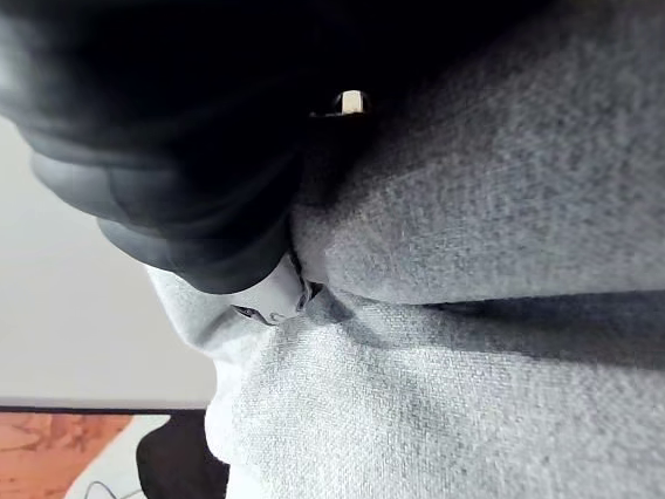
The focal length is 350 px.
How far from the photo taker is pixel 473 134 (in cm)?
5.3

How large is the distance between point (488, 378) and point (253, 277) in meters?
0.054

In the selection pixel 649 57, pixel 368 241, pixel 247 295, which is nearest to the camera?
pixel 649 57

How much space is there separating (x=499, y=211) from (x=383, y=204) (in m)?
0.019

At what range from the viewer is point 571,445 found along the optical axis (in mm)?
66

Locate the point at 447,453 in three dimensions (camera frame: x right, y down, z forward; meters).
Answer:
(0.025, 0.043, 0.073)

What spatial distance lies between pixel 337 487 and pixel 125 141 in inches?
3.28

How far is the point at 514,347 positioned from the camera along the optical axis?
0.071 m

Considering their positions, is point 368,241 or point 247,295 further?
point 247,295

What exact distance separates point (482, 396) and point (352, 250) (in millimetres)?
41

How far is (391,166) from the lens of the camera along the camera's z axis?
62mm

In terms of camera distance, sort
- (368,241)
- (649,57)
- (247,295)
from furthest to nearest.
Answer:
1. (247,295)
2. (368,241)
3. (649,57)

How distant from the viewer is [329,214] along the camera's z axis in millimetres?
70

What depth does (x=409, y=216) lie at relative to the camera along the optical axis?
0.202 ft

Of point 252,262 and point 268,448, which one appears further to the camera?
point 268,448

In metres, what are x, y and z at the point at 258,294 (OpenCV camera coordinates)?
(-0.020, 0.012, 0.093)

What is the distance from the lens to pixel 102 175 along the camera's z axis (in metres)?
0.052

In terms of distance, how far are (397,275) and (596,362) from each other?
39mm

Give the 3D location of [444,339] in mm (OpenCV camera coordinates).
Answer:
(24, 19, 76)

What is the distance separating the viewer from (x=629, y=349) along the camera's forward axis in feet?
0.203

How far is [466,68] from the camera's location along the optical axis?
53 millimetres

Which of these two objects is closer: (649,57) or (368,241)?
(649,57)

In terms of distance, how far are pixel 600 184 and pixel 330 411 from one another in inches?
3.09
